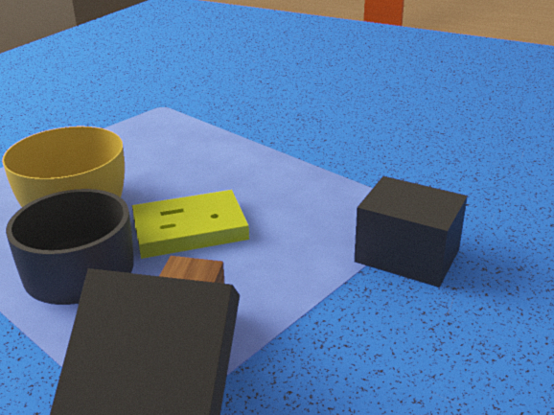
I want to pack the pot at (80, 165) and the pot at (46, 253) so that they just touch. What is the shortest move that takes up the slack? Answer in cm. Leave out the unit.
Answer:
0.5
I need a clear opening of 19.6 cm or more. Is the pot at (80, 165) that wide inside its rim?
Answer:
no
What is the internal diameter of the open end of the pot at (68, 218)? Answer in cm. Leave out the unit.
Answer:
9.2
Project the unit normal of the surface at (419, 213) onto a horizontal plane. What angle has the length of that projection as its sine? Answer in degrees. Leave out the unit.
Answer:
0
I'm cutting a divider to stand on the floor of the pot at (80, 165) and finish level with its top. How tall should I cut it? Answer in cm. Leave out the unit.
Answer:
6.1
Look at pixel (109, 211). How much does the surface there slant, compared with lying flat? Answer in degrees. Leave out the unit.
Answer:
88
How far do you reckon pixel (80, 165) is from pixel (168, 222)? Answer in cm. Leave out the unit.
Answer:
15.6
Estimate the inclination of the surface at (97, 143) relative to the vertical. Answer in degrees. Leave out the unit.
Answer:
4
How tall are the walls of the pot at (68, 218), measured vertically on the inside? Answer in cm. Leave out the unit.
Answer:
5.0
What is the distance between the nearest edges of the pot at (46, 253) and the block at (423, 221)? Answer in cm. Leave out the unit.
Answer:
19.6
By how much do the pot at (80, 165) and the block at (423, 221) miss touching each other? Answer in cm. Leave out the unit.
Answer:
24.0
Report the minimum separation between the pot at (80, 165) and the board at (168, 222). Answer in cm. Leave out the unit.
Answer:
1.9
